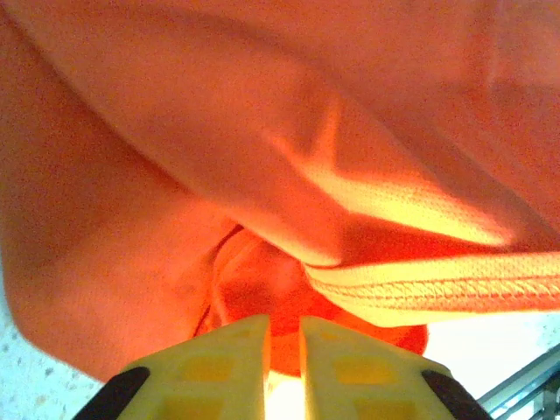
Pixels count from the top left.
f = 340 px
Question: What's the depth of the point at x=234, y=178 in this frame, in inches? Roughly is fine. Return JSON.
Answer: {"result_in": 5}

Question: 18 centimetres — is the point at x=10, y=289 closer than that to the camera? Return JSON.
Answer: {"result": true}

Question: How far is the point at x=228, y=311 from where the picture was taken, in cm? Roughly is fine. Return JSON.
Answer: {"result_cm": 15}

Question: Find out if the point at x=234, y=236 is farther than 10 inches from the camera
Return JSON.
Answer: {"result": false}

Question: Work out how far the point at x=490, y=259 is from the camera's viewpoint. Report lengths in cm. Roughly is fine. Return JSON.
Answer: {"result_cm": 10}

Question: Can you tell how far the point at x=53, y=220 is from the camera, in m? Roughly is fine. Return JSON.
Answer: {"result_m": 0.12}

